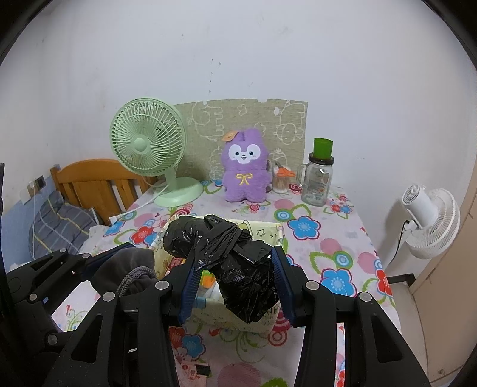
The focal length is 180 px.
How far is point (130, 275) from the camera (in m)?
0.106
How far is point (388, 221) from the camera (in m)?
0.619
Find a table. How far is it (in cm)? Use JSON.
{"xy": [337, 238], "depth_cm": 37.9}
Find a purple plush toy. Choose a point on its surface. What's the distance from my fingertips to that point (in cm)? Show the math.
Where the fingertips would meet: pixel (238, 254), depth ≈ 12.9 cm
Purple plush toy: pixel (245, 170), depth ≈ 49.6 cm
Forward = object depth − fingertip depth = 49.6 − 12.9 = 36.7 cm
Right of the fingertips ≈ 2.1 cm
Down from the fingertips ≈ -12.9 cm
Distance = √(forward² + right² + down²) = √(36.7² + 2.1² + (-12.9)²) = 39.0 cm
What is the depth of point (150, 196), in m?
0.587
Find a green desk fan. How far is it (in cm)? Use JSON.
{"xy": [149, 149], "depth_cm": 39.0}
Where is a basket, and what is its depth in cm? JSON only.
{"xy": [268, 235], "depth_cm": 30.1}
